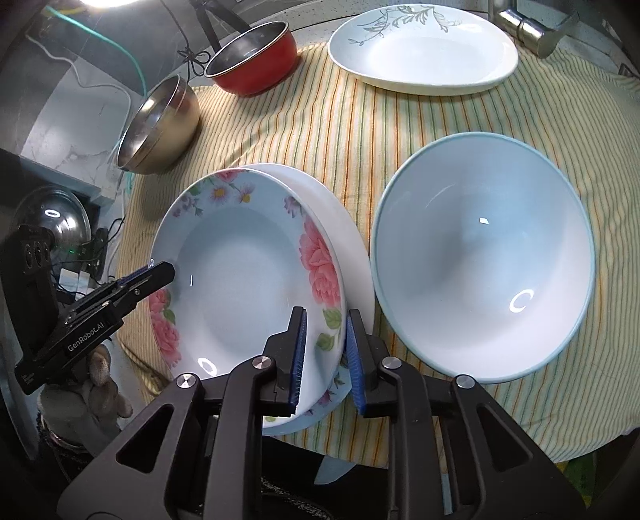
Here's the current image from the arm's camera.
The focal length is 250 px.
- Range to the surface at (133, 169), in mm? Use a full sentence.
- The z-distance from the camera to the surface at (133, 169) is 222 mm.
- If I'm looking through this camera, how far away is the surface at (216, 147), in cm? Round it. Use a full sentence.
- The camera is separated from the surface at (216, 147) by 24 cm.
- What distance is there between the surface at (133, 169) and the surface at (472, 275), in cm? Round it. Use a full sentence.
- Measured in 3D, the distance from the surface at (133, 169) to the surface at (472, 275) is 35 cm.
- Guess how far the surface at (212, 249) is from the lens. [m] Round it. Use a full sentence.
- The z-distance from the camera to the surface at (212, 249) is 0.18 m.
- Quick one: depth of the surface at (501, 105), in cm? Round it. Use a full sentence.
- Relative to the camera, the surface at (501, 105) sits at a depth of 13 cm.
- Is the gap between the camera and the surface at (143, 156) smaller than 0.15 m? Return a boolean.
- False
